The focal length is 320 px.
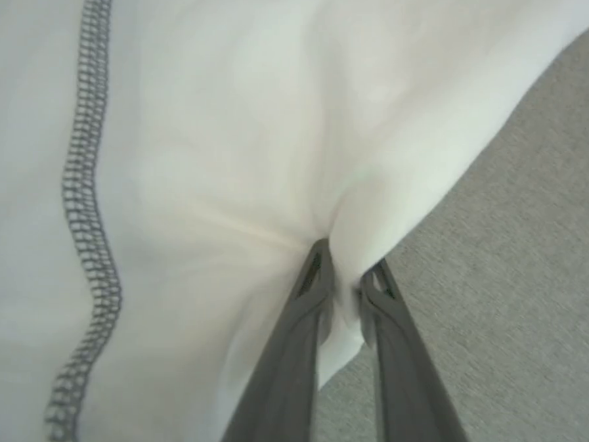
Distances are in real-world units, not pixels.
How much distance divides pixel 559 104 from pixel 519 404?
13.0 cm

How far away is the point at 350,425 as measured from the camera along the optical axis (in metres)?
0.110

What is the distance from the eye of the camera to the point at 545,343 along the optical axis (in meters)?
0.123

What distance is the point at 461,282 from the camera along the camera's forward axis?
123mm

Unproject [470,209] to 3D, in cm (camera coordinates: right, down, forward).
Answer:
(7.0, -0.5, 12.2)

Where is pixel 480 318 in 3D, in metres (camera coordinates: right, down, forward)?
(0.075, 0.040, 0.123)

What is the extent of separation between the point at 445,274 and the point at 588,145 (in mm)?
91

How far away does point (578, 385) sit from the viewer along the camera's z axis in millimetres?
122

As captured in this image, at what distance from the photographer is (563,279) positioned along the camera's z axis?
12.4 centimetres

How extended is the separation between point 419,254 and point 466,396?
0.059m

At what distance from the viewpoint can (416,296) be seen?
12.3 centimetres

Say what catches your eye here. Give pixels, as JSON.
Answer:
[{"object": "garment", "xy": [208, 146]}]

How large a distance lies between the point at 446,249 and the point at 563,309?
0.060m

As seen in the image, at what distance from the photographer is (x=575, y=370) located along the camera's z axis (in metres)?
0.122

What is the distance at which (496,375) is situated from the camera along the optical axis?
0.121 meters
